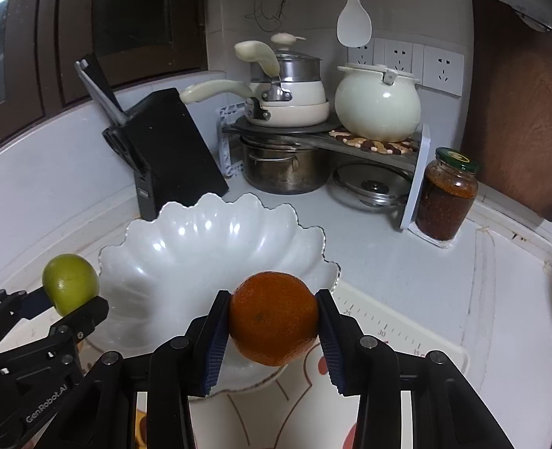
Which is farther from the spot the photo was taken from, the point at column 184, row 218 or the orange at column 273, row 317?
Probably the point at column 184, row 218.
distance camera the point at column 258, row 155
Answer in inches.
I'd say 17.9 in.
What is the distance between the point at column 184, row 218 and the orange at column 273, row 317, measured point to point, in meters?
0.283 m
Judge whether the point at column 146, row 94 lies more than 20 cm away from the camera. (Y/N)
Y.
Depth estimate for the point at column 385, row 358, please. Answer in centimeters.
About 6.3 cm from the camera.
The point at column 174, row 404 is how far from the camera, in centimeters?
Approximately 4.5 cm.
